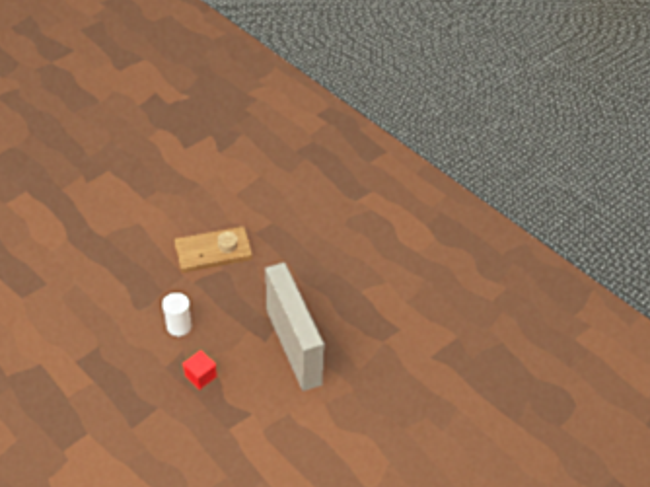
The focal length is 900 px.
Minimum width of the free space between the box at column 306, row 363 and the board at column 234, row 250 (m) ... 0.074 m
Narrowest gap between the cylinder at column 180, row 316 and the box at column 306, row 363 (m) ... 0.082 m
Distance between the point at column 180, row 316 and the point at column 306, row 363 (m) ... 0.146 m
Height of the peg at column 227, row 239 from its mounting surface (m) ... 0.011 m
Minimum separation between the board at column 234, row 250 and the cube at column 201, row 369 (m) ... 0.123 m
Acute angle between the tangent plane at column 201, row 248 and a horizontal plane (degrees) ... 0 deg
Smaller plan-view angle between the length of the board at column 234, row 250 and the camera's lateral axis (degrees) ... 15 deg
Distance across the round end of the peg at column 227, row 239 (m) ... 0.022 m
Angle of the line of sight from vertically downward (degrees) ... 41 deg
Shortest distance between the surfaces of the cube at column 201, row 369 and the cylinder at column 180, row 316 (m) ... 0.042 m
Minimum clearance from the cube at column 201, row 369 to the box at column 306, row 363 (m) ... 0.075 m
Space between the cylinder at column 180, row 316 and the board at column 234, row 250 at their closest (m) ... 0.059 m
